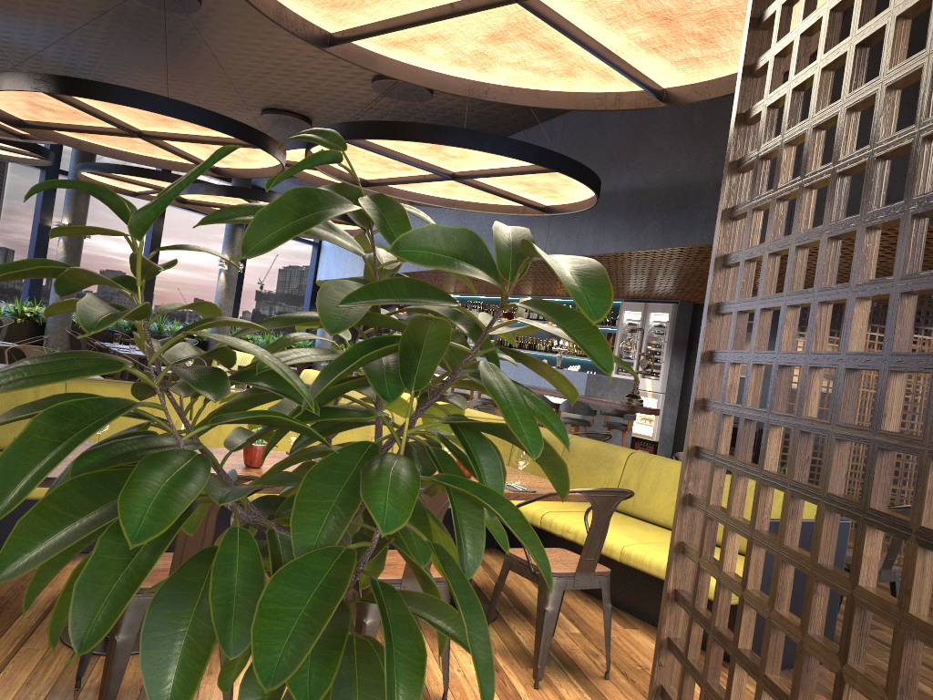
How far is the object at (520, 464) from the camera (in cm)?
442.0
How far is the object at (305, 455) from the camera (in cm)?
422.4
